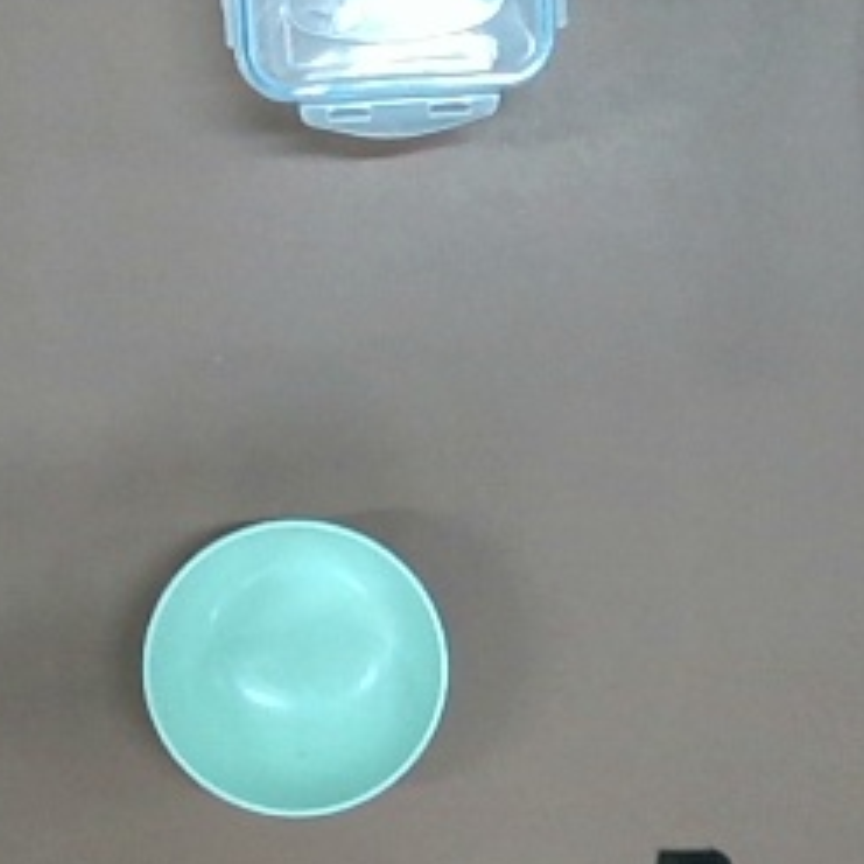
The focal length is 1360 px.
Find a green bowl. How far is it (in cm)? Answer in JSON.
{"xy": [295, 645], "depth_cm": 64.1}
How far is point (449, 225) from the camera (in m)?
0.626
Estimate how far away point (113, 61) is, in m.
0.620
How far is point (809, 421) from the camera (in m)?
0.633
